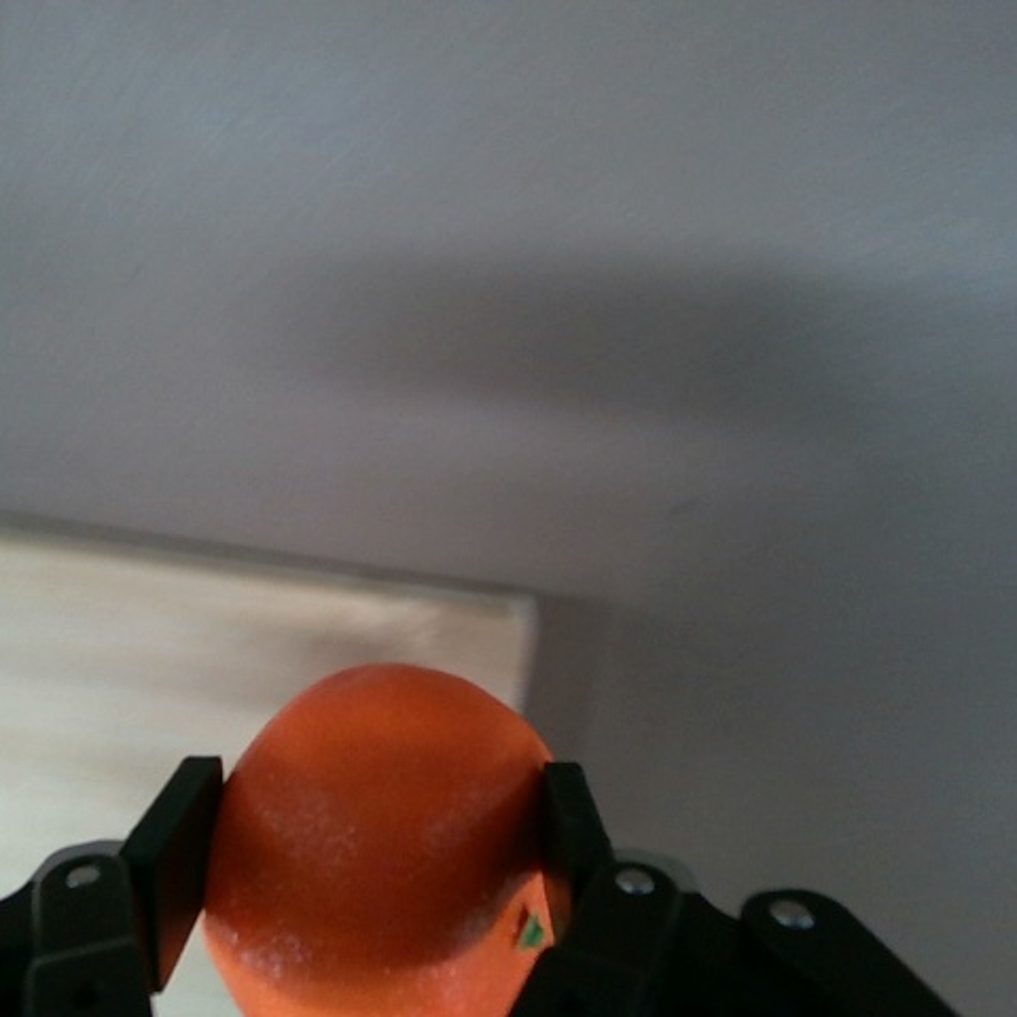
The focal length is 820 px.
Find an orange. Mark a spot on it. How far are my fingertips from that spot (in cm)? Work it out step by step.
Where the fingertips would meet: pixel (380, 828), depth ≈ 16.4 cm
Orange: pixel (376, 884), depth ≈ 12.8 cm
Ahead = object depth - fingertip depth = 12.8 - 16.4 = -3.6 cm
Right of the fingertips ≈ 0.2 cm
Down from the fingertips ≈ -0.5 cm
Straight-line distance = sqrt(ahead^2 + right^2 + down^2) = sqrt((-3.6)^2 + 0.2^2 + (-0.5)^2) = 3.6 cm
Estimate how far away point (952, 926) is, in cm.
26.0
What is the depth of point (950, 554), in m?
0.219
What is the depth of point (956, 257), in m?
0.195
